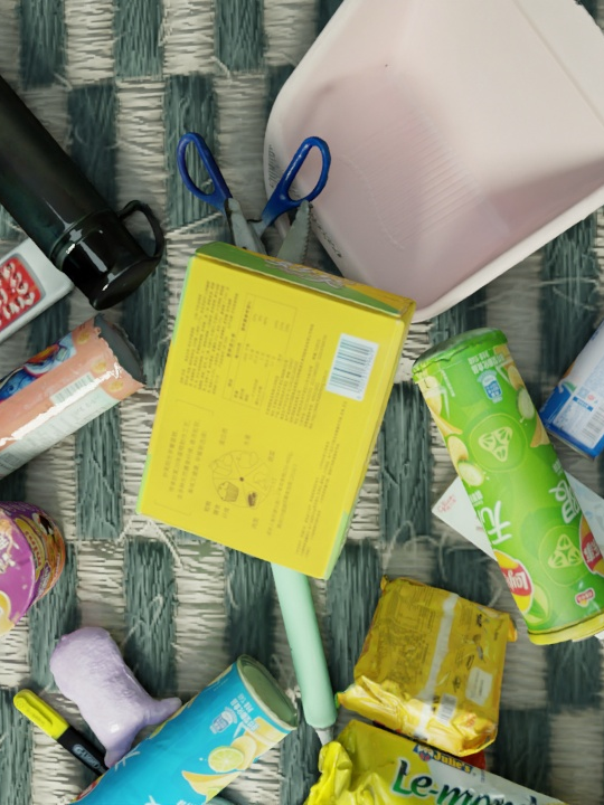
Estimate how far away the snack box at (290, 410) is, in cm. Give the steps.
Endpoints: (307, 267), (226, 546)
Physical span: about 21.2 cm
Span in the image = sqrt((307 - 226)^2 + (546 - 267)^2) = 291 px
Focal length: about 1030 px
Depth = focal length * physical span / span in the image = 1030 * 21.2 / 291 = 75.0 cm
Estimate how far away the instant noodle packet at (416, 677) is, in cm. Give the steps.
Endpoints: (354, 667), (498, 722)
Physical span: about 11.0 cm
Span in the image = sqrt((498 - 354)^2 + (722 - 667)^2) = 154 px
Depth = focal length * physical span / span in the image = 1030 * 11.0 / 154 = 73.6 cm
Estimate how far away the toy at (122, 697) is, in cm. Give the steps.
Endpoints: (61, 637), (142, 730)
Physical span: about 9.9 cm
Span in the image = sqrt((142 - 61)^2 + (730 - 637)^2) = 123 px
Depth = focal length * physical span / span in the image = 1030 * 9.9 / 123 = 82.9 cm
